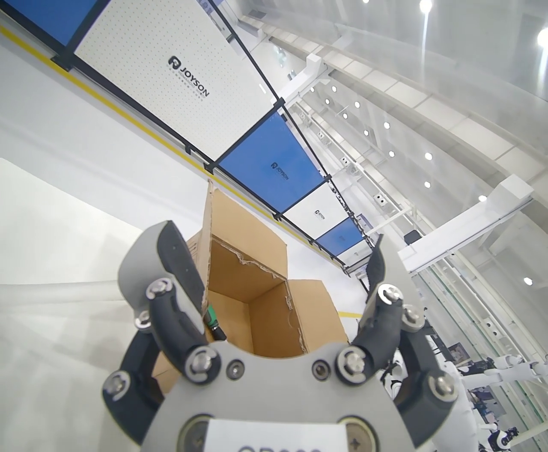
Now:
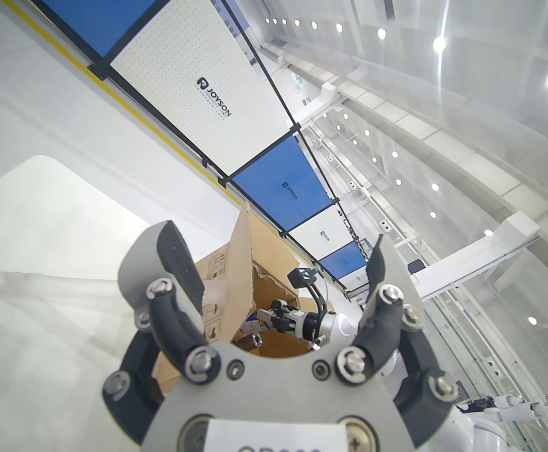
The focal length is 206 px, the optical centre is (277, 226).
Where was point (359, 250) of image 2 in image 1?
[356, 225]
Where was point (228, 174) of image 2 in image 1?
[214, 159]
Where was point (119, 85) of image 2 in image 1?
[86, 74]
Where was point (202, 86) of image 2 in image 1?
[174, 66]
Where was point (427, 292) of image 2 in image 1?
[423, 261]
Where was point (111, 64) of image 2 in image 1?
[75, 52]
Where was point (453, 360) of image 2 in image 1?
[452, 324]
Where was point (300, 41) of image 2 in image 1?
[280, 11]
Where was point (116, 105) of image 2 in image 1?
[85, 96]
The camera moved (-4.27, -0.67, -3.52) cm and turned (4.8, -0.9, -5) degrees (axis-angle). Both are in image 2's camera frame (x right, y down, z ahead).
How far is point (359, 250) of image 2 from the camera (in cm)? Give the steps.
Same point in image 1: (356, 225)
Lens distortion: small
Corrected for the turn = (356, 225) rotated by (-4.8, 0.9, 5) degrees = (359, 249)
Disparity in y = 249 - 250 = -1 px, too small to triangulate
Depth ≈ 441.1 cm
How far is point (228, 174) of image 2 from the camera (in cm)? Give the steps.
Same point in image 1: (214, 159)
Lens distortion: small
Corrected for the turn = (214, 159) rotated by (-4.8, 0.9, 5) degrees = (224, 173)
Disparity in x = 224 - 228 = -4 px, too small to triangulate
Depth ≈ 249.1 cm
